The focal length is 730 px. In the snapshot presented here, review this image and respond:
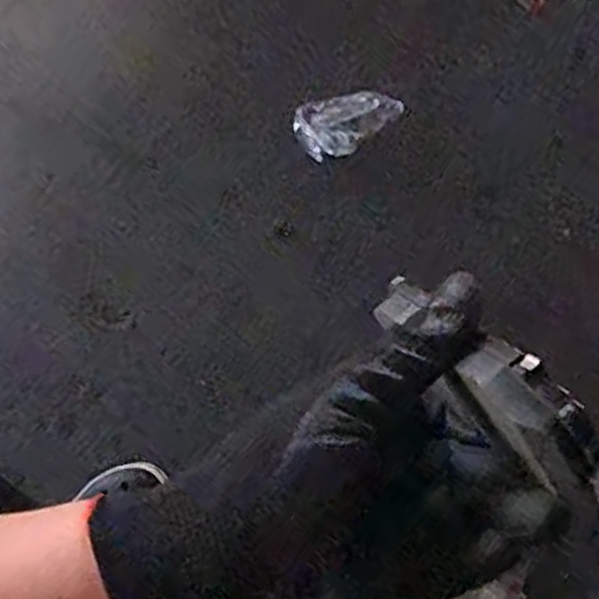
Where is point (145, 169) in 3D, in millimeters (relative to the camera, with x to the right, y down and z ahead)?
(-255, -216, 1254)

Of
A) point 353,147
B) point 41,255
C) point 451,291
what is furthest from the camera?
point 41,255

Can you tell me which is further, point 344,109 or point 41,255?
point 41,255

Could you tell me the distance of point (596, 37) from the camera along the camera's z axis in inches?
46.99

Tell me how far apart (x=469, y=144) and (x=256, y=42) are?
39.9cm

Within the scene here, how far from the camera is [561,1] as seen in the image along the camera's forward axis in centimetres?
120.5

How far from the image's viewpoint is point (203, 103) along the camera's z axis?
128.1 centimetres

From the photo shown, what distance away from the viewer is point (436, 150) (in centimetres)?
121.4

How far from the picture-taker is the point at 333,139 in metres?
1.01

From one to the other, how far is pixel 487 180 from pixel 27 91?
74.8cm

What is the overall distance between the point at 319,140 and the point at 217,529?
0.67m

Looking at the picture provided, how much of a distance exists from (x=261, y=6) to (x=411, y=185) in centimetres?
38.8

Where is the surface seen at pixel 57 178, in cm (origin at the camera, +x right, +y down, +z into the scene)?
(-38.2, -19.1, 120.5)

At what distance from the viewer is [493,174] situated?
1213 mm

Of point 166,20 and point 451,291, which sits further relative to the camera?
point 166,20

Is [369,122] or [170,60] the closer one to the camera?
[369,122]

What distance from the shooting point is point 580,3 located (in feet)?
3.94

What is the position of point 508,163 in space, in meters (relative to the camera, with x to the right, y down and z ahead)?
(0.350, -0.227, 1.211)

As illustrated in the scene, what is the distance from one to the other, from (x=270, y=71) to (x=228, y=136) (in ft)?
0.43

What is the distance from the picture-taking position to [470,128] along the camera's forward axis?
1.22 metres

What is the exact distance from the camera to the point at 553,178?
3.949 feet

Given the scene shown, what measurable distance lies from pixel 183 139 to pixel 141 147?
7.2cm

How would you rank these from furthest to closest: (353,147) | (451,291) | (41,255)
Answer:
(41,255) > (353,147) > (451,291)
